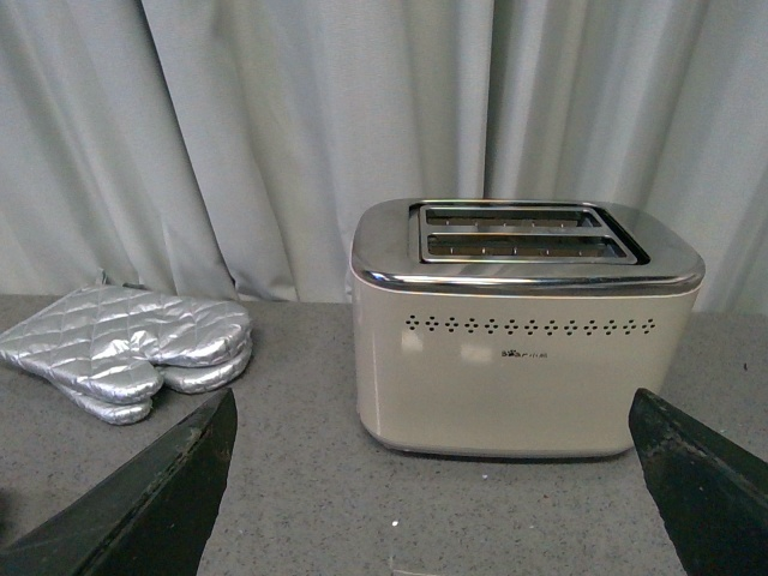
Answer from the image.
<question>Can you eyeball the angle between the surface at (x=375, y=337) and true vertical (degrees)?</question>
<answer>1</answer>
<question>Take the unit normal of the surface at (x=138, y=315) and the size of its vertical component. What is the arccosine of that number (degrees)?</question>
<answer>3</answer>
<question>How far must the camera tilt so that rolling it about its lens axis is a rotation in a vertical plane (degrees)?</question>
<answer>30</answer>
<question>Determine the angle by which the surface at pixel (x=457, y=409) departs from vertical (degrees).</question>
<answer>1</answer>
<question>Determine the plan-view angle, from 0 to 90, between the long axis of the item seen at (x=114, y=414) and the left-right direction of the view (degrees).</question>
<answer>12</answer>
